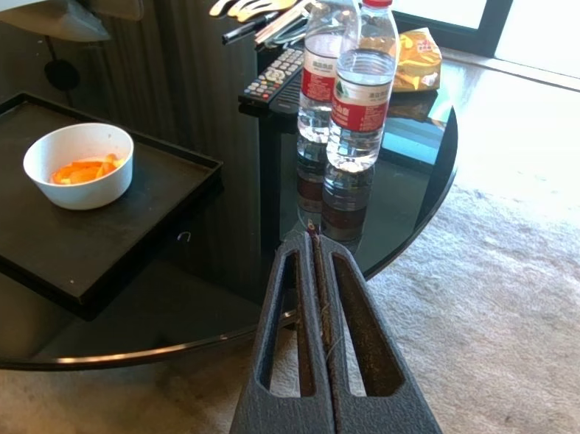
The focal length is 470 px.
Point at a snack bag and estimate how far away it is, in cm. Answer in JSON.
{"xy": [418, 57], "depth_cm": 70.3}
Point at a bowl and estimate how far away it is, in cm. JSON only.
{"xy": [88, 140], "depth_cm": 57.8}
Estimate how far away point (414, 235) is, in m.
0.523
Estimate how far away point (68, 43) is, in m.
0.841
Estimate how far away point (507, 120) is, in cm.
149.9
